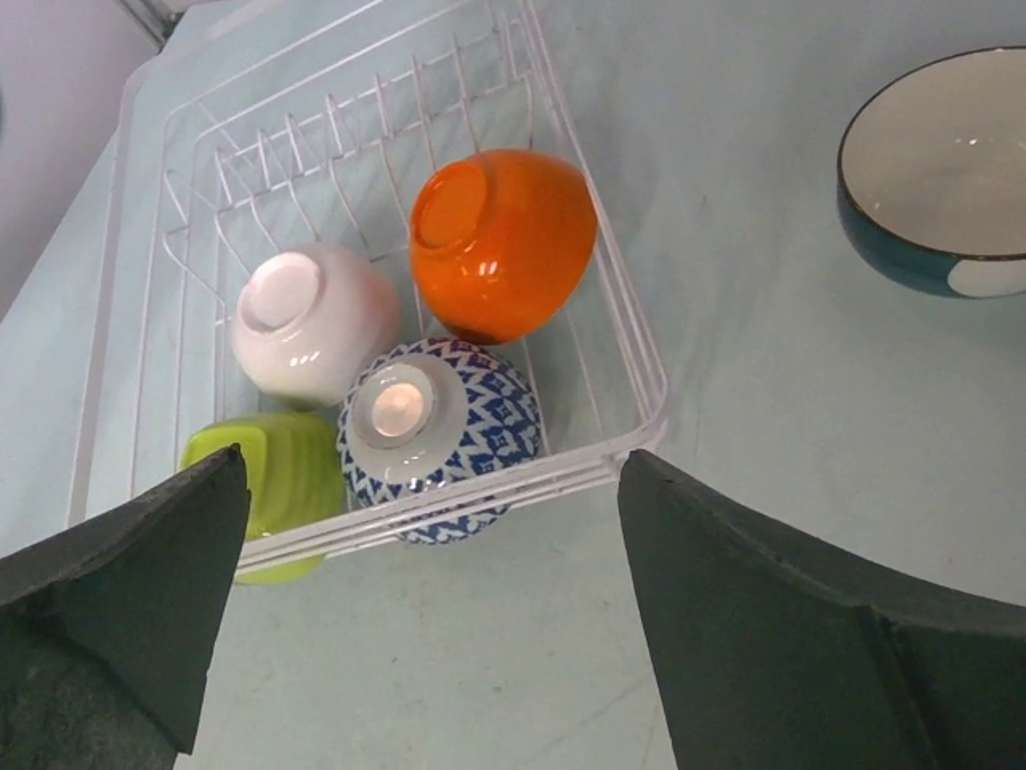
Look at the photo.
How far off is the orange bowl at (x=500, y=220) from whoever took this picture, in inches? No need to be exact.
14 inches
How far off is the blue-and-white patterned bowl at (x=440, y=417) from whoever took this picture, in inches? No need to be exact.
13 inches
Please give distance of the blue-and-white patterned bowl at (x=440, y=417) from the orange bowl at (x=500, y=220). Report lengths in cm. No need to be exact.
11 centimeters
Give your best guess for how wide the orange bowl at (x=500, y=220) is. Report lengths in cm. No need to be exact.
10 centimeters
